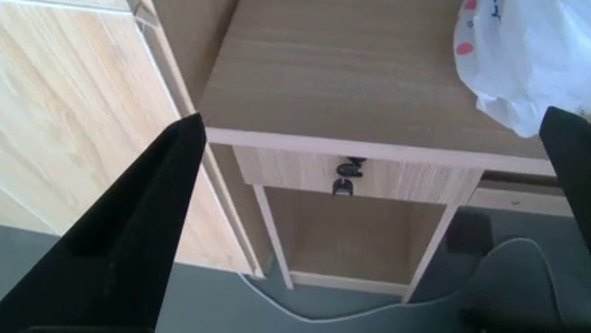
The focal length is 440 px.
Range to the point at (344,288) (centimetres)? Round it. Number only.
108
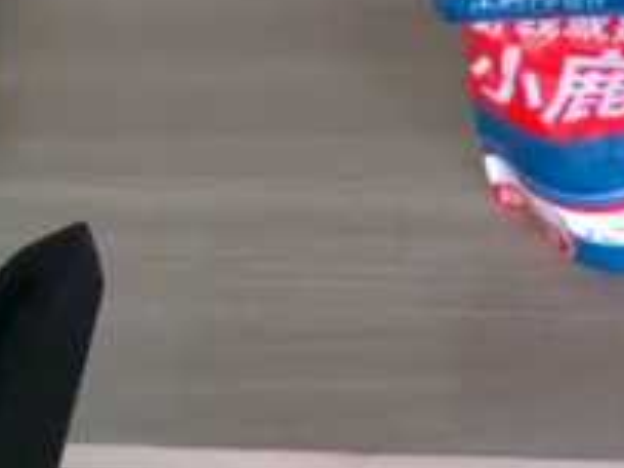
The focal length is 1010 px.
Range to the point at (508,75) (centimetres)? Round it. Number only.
36
